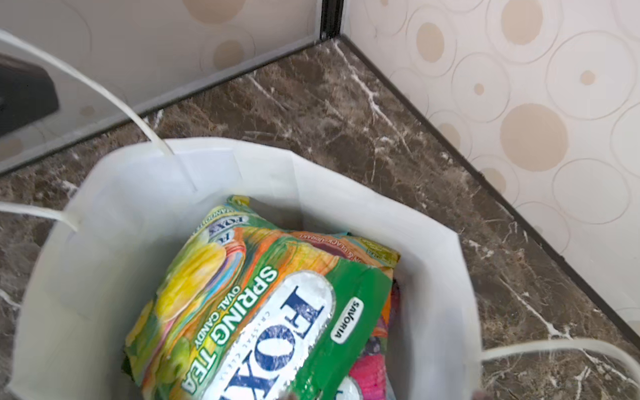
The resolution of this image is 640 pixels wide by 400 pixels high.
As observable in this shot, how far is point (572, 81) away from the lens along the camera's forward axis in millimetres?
395

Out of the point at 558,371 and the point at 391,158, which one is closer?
the point at 558,371

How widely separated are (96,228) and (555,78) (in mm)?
507

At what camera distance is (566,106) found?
0.41 meters

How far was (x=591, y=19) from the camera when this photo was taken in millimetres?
351

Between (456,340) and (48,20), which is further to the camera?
(48,20)

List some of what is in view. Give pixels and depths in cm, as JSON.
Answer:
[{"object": "paper bag", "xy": [72, 287], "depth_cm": 18.7}]

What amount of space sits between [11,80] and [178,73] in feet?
1.60

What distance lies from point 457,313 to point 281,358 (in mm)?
100

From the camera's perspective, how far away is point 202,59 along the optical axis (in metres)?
0.61

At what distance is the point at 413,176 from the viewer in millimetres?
538

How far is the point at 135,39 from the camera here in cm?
53.1

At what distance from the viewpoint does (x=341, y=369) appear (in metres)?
0.17

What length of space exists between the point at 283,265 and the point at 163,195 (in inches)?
3.70

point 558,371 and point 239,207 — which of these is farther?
point 558,371

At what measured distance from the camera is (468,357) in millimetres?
167

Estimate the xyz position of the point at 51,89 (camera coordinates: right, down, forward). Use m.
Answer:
(-0.107, -0.042, 0.164)

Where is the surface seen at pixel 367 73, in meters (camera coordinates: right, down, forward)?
(0.094, -0.219, 0.638)
